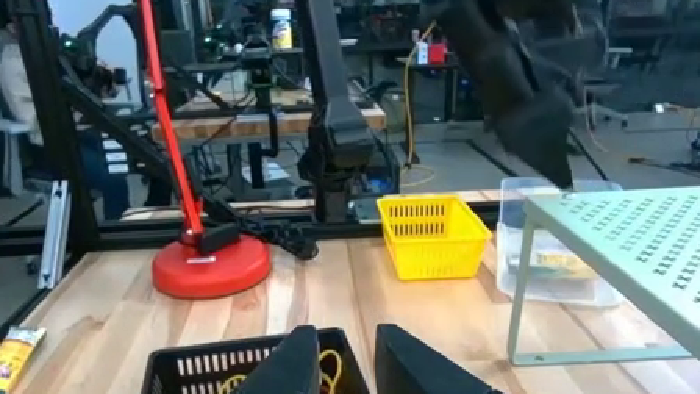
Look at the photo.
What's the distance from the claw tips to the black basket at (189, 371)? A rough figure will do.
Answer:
0.32 m.
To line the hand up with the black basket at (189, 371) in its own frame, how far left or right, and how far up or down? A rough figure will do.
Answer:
Left: 0.10 m, then down: 0.16 m.
